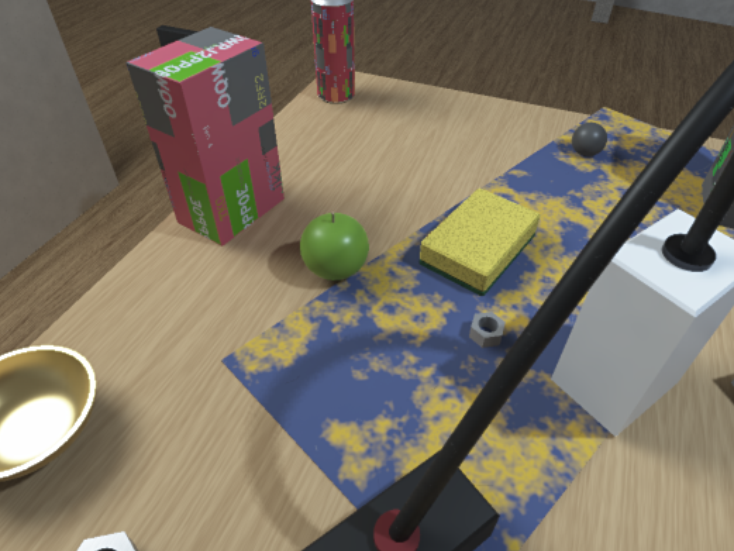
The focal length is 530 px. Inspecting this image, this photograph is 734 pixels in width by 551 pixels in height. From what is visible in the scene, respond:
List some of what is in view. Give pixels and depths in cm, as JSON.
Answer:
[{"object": "sponge", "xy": [479, 241], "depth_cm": 48.8}, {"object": "box", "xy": [212, 130], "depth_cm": 45.2}]

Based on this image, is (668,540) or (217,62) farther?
(217,62)

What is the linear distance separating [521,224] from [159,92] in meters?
0.34

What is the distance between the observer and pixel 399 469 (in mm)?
367

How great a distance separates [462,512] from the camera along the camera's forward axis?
312mm

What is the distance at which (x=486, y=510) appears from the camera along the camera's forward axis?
31.2 centimetres

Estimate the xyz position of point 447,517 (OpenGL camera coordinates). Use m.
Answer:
(0.046, -0.140, -0.310)

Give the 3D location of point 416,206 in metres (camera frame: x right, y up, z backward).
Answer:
(0.053, 0.075, -0.573)

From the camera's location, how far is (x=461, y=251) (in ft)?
1.57

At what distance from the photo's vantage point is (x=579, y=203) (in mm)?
575

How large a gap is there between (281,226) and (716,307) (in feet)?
1.26

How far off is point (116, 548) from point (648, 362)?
33.6cm

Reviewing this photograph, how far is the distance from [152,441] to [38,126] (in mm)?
1652

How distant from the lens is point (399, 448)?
378 millimetres

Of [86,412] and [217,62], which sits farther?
[217,62]

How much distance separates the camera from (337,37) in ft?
2.18

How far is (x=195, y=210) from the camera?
51.4cm
